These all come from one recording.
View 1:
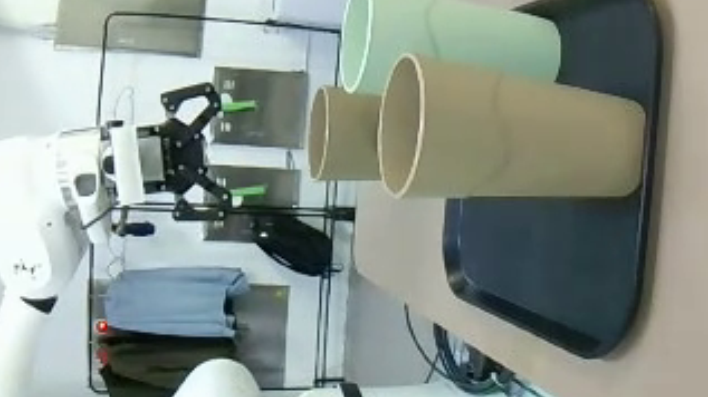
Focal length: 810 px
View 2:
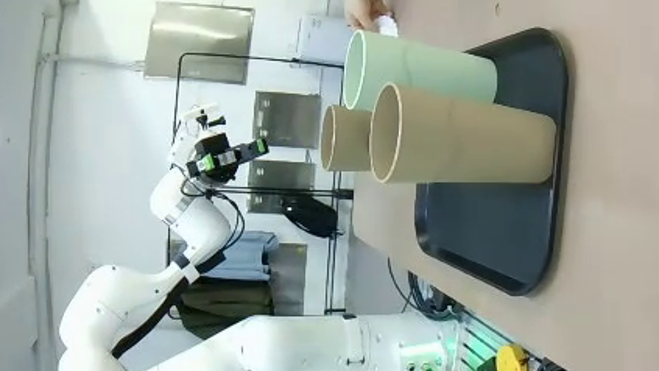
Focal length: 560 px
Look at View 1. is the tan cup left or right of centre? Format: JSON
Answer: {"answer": "right"}
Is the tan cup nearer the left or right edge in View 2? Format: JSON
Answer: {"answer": "right"}
